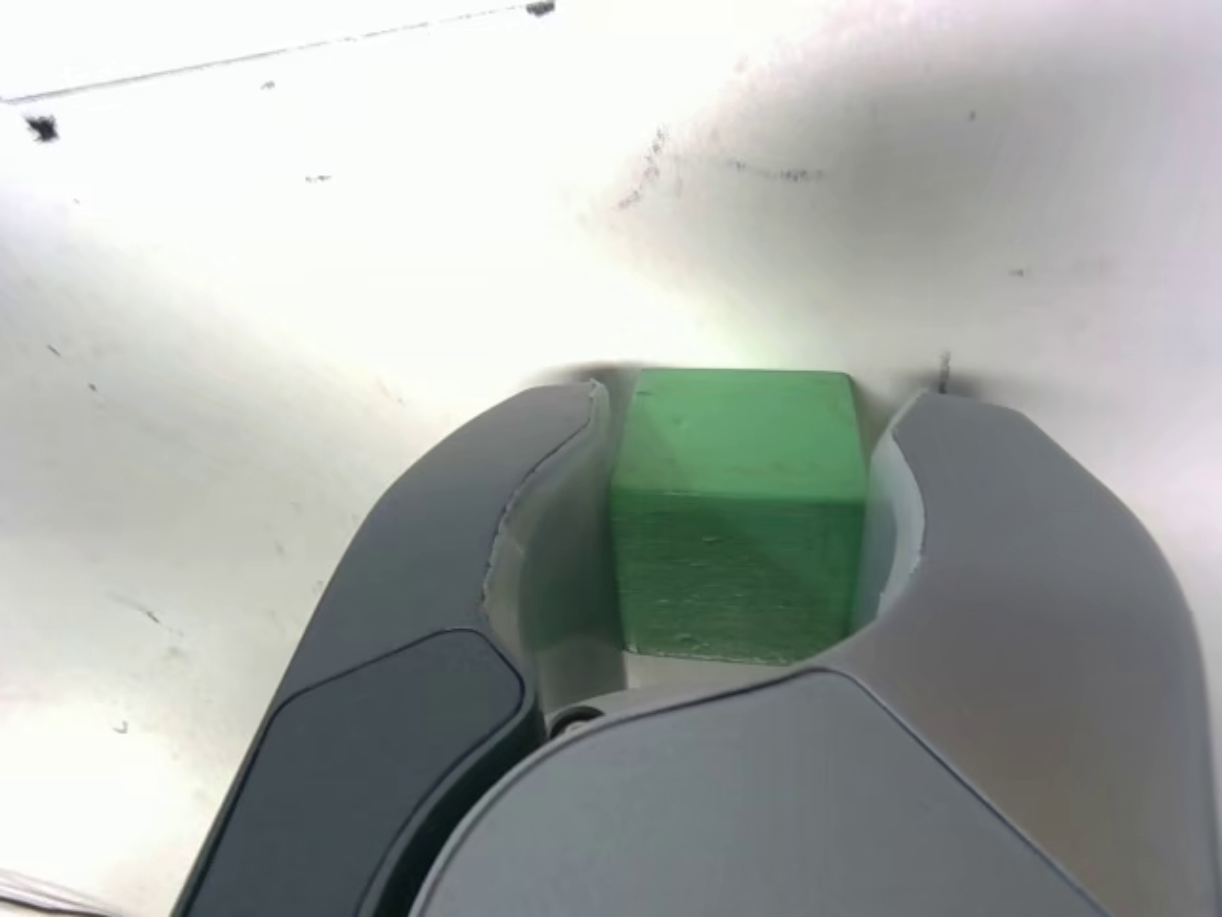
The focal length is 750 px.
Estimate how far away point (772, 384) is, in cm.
13.6
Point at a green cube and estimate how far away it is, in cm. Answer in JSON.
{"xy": [737, 516], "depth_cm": 11.3}
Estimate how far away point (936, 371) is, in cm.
13.7
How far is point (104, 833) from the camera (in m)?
0.32
